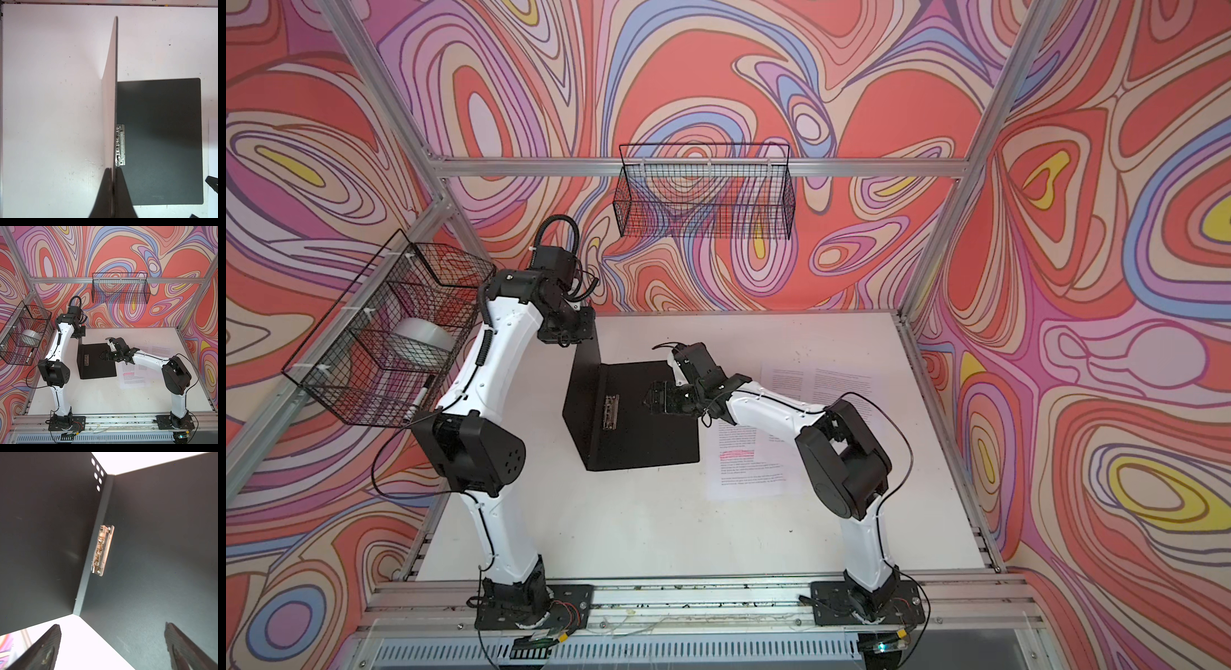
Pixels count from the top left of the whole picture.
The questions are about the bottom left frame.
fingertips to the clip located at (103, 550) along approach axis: 7.0 inches.
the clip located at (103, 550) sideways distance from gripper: Left by 0.6 inches.
